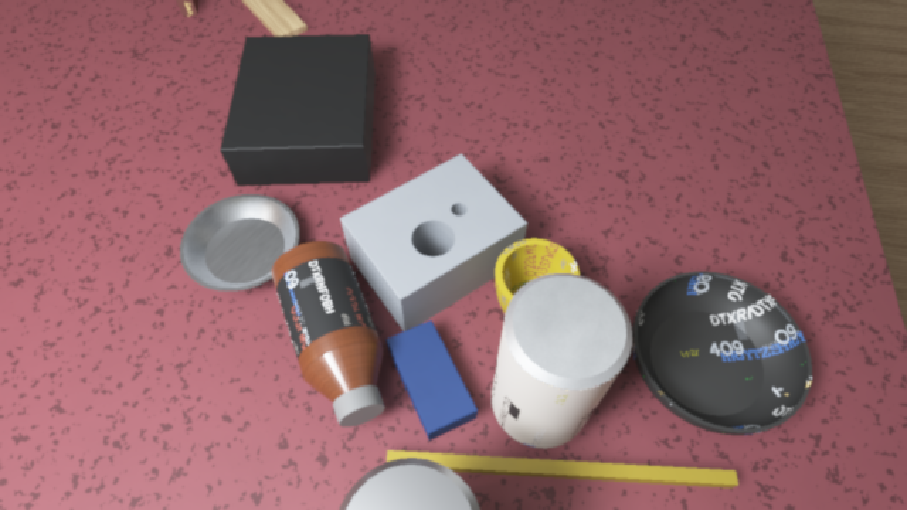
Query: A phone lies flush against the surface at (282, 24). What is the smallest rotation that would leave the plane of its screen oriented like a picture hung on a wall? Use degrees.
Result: 90°
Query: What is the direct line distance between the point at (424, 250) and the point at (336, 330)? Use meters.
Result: 0.106 m
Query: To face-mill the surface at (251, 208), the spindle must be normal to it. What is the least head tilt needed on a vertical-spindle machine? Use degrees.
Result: 48°
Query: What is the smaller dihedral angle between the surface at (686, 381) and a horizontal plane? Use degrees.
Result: 0°
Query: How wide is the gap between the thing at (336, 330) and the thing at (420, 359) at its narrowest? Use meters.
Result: 0.006 m
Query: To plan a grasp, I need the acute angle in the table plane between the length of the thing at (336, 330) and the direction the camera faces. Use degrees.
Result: 24°
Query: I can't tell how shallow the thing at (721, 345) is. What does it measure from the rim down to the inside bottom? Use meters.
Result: 0.027 m
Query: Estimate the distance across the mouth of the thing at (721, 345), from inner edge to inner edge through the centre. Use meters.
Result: 0.111 m
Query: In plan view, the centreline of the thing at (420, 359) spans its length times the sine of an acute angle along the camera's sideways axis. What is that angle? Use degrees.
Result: 26°
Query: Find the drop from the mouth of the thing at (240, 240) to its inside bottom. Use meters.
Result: 0.014 m
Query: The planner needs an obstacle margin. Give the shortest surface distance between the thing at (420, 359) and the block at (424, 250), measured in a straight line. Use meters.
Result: 0.006 m
